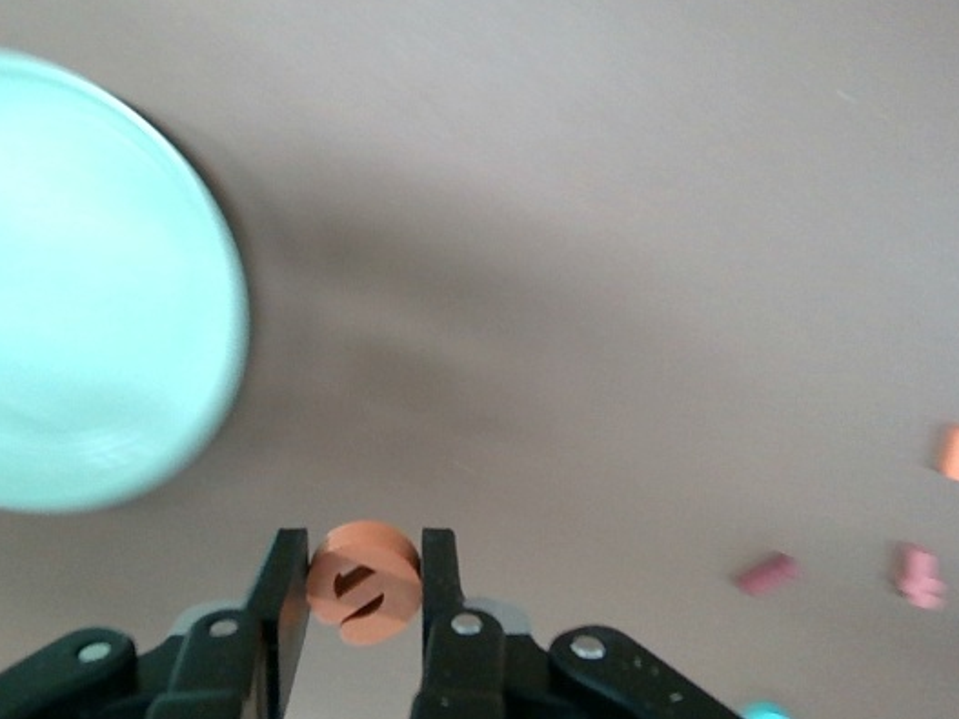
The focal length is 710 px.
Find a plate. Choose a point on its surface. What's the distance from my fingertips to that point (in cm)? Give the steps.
Where the fingertips would meet: pixel (361, 569), depth: about 16.4 cm
Plate: pixel (33, 313), depth: about 31.5 cm
Forward = object depth - fingertip depth = 31.5 - 16.4 = 15.1 cm
Right of the fingertips: about -15.7 cm
Down from the fingertips: about -5.7 cm
Total distance = sqrt(forward^2 + right^2 + down^2) = sqrt(15.1^2 + (-15.7)^2 + (-5.7)^2) = 22.5 cm
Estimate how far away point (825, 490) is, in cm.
34.5
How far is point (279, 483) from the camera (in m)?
0.343
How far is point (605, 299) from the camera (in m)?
0.318
